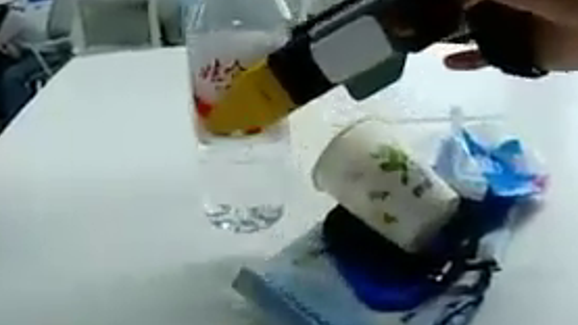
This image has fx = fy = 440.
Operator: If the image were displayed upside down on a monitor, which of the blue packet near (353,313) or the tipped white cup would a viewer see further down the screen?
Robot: the tipped white cup
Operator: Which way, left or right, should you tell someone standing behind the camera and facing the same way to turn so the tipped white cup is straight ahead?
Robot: right
